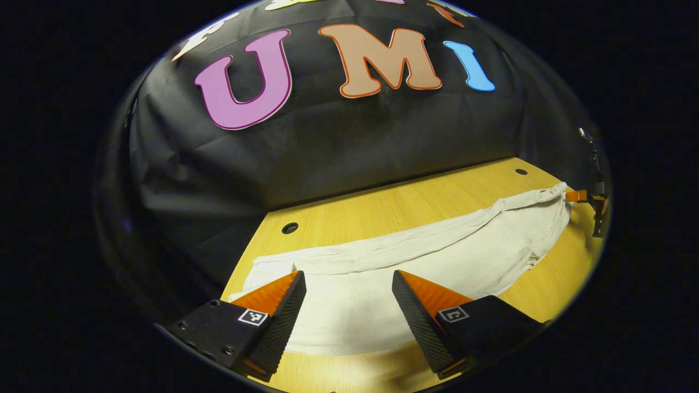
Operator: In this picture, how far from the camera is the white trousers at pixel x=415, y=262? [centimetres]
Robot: About 28.6 cm.
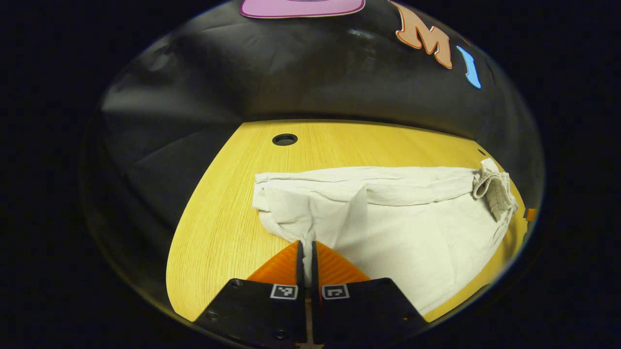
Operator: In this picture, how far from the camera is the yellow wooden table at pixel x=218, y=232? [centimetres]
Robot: About 15.2 cm.
